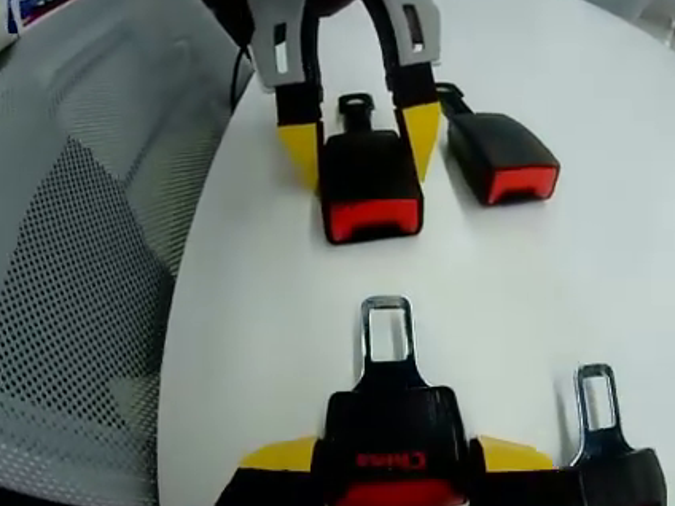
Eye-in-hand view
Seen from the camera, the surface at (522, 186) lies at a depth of seventeen centimetres.
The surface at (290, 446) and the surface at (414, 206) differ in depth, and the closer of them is the surface at (290, 446).
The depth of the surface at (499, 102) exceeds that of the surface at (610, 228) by nine centimetres.
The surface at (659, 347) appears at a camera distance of twelve centimetres.
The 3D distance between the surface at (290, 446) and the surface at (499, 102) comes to thirty centimetres.
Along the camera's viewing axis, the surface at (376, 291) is sixteen centimetres out.
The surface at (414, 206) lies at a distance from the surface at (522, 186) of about seven centimetres.
